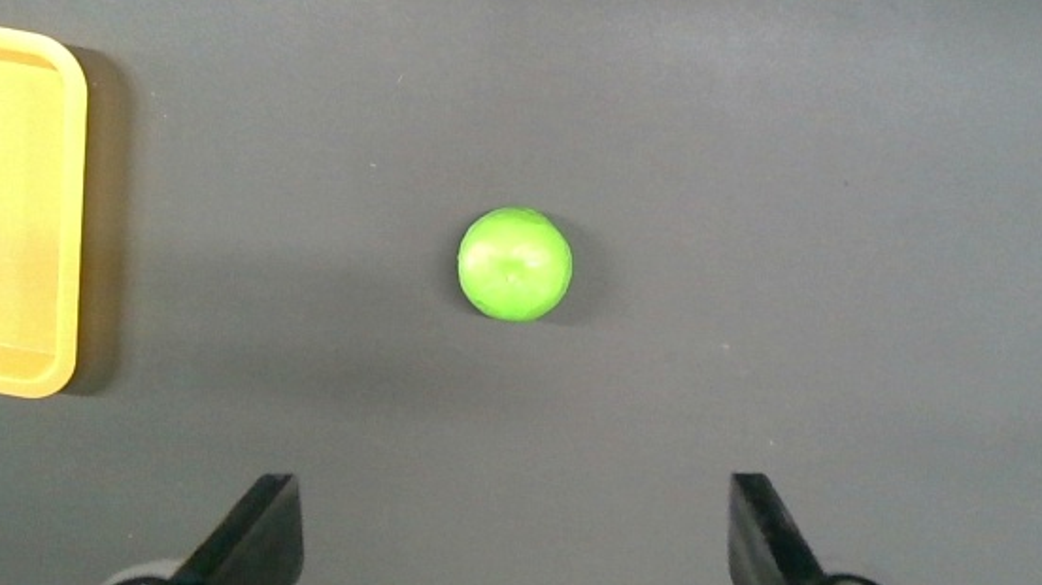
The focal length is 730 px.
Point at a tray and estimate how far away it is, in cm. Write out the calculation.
Position in the image: (6, 233)
Endpoints: (14, 31), (14, 395)
Size in the image = 395 - 31 = 364 px
Physical size: about 26.3 cm
Distance from the camera = focal length * physical size / size in the image = 730 * 26.3 / 364 = 52.7 cm
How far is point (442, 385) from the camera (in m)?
0.553
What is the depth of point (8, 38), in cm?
49.2
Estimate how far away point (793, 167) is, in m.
0.516
